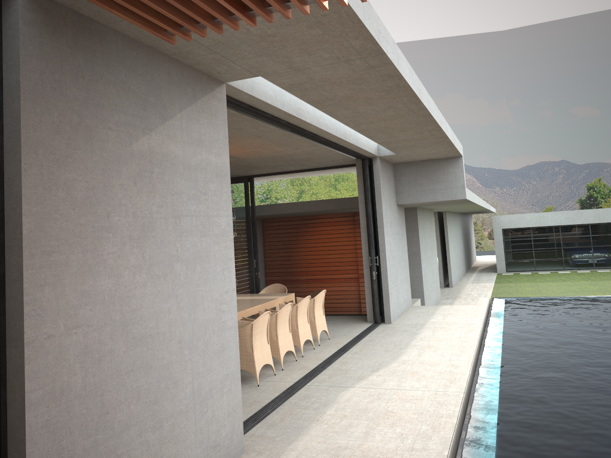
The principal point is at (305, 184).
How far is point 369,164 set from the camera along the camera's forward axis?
10586 millimetres

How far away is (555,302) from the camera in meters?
11.5

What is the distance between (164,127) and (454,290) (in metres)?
17.4

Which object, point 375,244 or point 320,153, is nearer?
point 320,153

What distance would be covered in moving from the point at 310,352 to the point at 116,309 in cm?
526

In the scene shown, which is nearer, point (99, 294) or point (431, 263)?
point (99, 294)

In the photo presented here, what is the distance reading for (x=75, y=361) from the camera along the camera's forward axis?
2926 millimetres

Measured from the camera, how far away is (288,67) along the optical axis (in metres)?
4.52

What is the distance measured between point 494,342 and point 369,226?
329 centimetres

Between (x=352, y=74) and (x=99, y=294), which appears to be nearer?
(x=99, y=294)

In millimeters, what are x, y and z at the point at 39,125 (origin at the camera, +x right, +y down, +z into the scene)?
(-1437, -320, 2845)

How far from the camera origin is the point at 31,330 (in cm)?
268

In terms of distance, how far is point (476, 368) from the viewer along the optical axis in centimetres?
669

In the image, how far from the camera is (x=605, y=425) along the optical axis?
465cm

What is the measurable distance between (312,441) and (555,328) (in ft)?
19.1

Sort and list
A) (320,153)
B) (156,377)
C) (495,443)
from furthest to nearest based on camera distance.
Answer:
1. (320,153)
2. (495,443)
3. (156,377)

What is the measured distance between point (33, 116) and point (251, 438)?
353 centimetres

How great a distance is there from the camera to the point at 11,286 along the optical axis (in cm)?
269

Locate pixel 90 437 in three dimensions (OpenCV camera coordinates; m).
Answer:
(-1.21, 1.43, 2.98)

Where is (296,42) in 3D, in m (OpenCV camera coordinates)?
(-0.07, -1.06, 3.94)

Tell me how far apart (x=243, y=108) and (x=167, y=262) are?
2.38 m

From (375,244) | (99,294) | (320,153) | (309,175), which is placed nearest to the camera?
(99,294)

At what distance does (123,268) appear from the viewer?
132 inches
